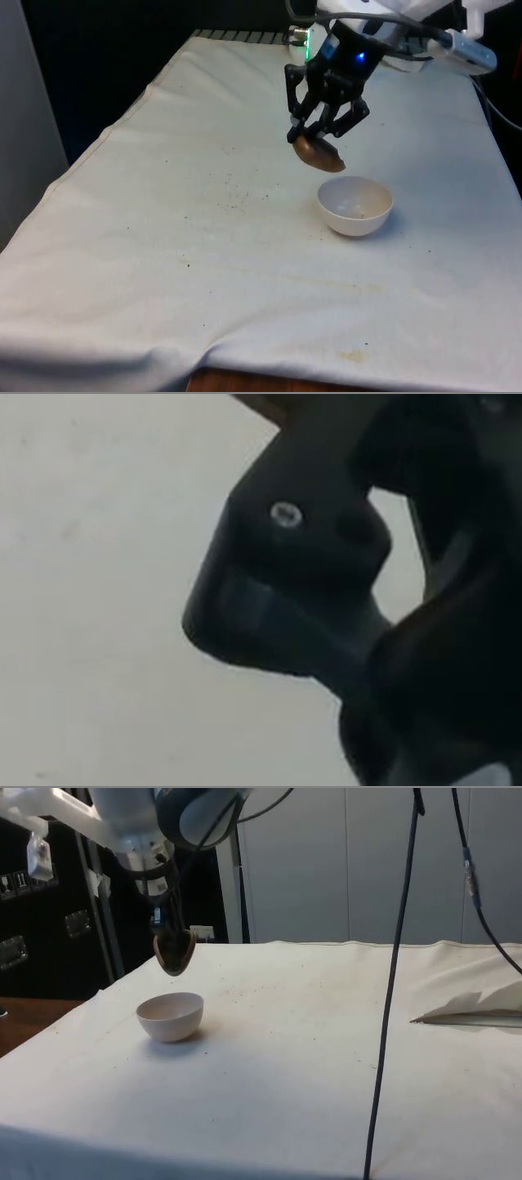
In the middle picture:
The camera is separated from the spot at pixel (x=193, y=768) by 25.0 inches.
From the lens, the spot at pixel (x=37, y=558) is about 18.6 inches away.
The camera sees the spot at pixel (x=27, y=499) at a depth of 17.6 inches.
